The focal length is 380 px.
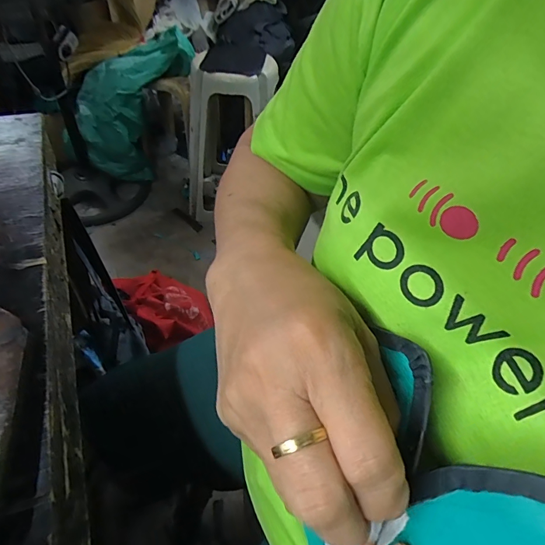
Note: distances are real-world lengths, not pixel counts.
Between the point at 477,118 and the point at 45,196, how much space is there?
47.3 cm

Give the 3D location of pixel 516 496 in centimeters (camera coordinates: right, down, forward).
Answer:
(7.2, 6.6, 11.5)

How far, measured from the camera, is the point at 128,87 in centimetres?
133.8

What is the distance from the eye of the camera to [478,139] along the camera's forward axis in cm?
16.3

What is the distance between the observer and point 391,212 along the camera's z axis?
18.6 cm

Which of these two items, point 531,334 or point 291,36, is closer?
point 531,334

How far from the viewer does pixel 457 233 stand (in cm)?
16.7

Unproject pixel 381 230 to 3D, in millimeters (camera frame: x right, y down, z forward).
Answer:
(54, -21, 190)

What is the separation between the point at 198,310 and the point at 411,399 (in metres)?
0.913

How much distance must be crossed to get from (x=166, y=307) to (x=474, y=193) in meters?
0.881

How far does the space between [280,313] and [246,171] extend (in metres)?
0.189

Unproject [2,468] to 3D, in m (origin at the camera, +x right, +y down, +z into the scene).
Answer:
(-0.169, 0.123, 0.236)

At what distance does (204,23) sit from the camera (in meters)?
1.492

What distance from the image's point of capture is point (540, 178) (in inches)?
5.52

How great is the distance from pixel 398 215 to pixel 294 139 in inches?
4.98

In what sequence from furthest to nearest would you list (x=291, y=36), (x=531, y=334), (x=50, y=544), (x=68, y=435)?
(x=291, y=36) > (x=68, y=435) > (x=50, y=544) > (x=531, y=334)

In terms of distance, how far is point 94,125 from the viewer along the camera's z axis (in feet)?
4.846

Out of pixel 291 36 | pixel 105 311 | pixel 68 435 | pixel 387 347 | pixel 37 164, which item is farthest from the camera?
pixel 291 36

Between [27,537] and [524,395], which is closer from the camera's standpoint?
[524,395]

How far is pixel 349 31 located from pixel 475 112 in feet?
0.309

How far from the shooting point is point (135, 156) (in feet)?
5.106

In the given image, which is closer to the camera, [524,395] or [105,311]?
[524,395]

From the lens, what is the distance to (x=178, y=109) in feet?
5.577
